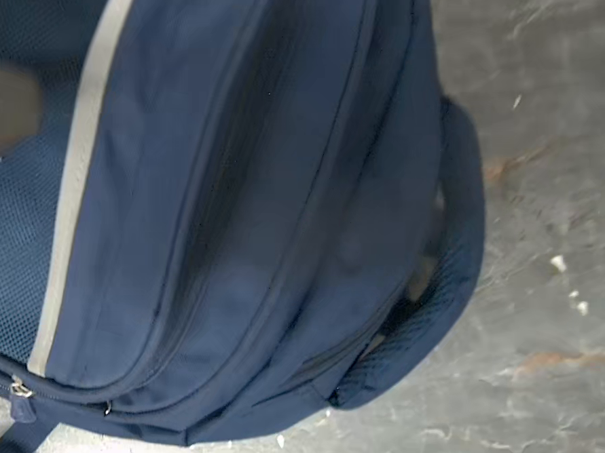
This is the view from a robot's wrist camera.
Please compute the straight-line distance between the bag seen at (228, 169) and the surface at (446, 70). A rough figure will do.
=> I get 175 mm.
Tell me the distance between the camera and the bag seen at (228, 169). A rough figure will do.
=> The camera is 178 mm from the bag seen at (228, 169).
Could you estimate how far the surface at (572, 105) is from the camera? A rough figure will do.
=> Around 297 mm.
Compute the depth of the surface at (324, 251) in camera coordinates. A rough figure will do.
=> 210 mm, roughly.
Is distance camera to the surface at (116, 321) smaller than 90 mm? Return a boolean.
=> false
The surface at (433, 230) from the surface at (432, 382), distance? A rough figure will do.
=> Around 94 mm, point to point.
